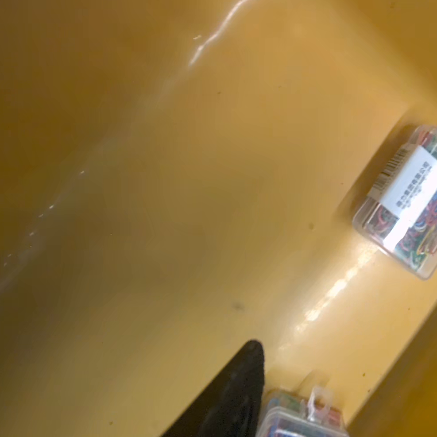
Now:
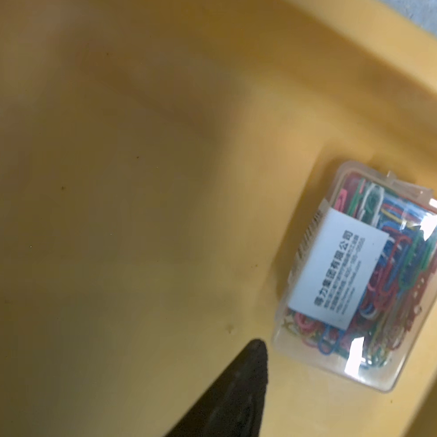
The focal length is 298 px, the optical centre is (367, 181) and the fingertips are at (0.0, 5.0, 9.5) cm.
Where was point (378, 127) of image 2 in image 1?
out of view
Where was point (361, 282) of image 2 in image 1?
[424, 200]
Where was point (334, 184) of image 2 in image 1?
[415, 135]
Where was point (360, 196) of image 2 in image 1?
[435, 144]
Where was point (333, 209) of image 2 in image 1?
[421, 146]
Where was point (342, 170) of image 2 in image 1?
[420, 128]
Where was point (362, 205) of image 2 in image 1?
[433, 151]
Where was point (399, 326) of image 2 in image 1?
out of view
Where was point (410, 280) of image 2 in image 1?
out of view
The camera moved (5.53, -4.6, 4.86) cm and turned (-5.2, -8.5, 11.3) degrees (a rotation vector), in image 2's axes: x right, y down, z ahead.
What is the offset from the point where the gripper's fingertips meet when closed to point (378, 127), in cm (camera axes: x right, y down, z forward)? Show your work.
Same point in image 1: out of view, so can't triangulate
Estimated depth: about 10.9 cm
Right of the camera: about 0.4 cm
Down from the camera: about -1.8 cm
From the fingertips = (right, down, depth) - fingertips = (0.4, -1.8, 10.9) - (0.0, 5.0, 9.5) = (0.4, -6.8, 1.4) cm
Between the fingers? no
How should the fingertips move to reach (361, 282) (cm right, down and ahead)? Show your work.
Same point in image 1: (424, 200)
Lens distortion: small
With the camera's turn undone = (424, 200) rotated by (5.2, 8.5, -11.3) degrees = (471, 157)
Disparity in y = 157 - 282 = -125 px
Pixels from centre = 157 - 181 = -24 px
Depth = (focal length * move down - pixels from centre * move ahead) / disparity = (298 * (-4.6) - (-24) * 4.86) / (-125) = (-1370.8 - (-116.64)) / (-125) = -1254.16 / (-125) = 10.0 cm
Right of the camera: about -0.2 cm
Down from the camera: about 3.2 cm
From the fingertips = (right, down, depth) - fingertips = (-0.2, 3.2, 10.0) - (0.0, 5.0, 9.5) = (-0.2, -1.8, 0.5) cm
Between the fingers? maybe
